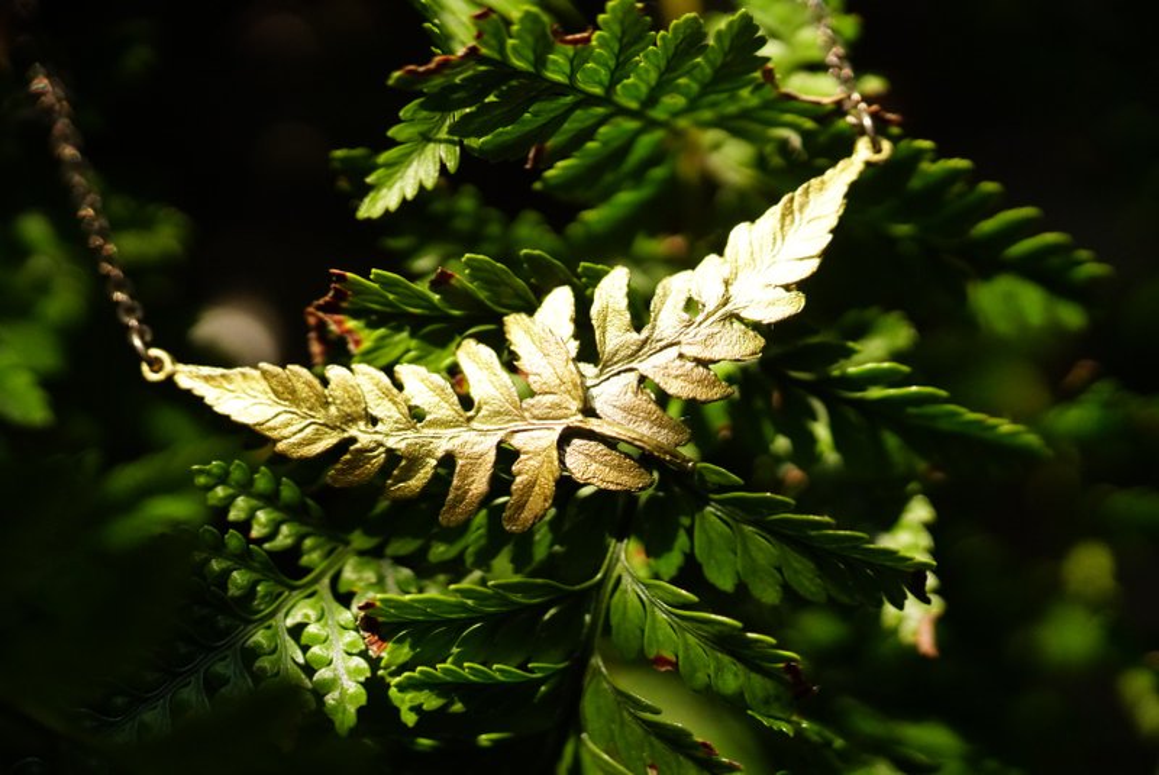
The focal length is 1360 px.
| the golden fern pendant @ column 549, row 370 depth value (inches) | 4 |
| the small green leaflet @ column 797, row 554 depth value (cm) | 11 |
